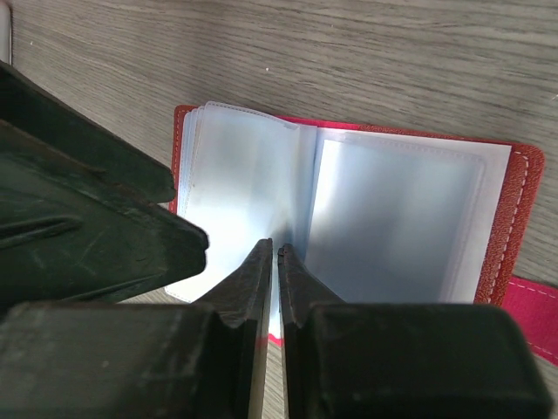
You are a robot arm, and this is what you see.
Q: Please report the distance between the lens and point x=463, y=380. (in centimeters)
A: 3.0 centimeters
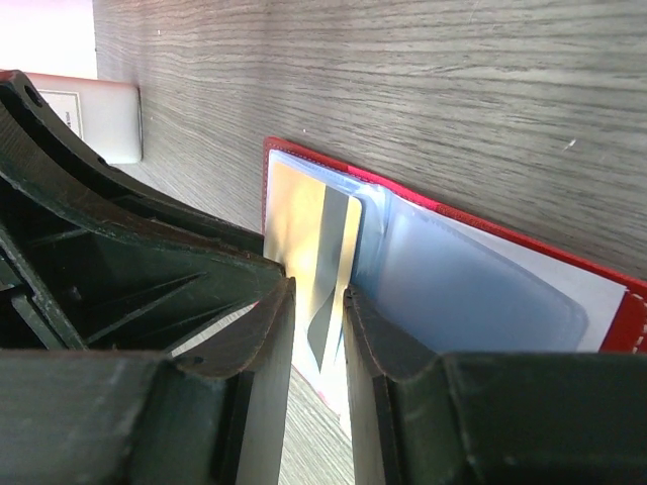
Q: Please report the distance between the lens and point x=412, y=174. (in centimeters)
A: 12.5 centimeters
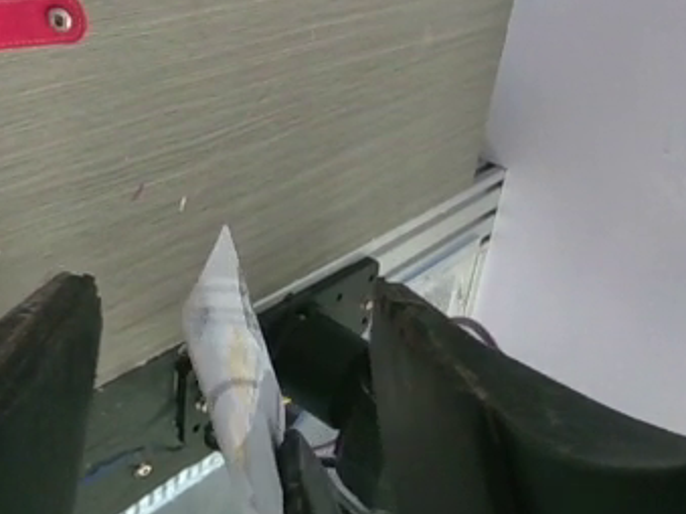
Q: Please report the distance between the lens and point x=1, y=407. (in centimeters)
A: 8.4 centimeters
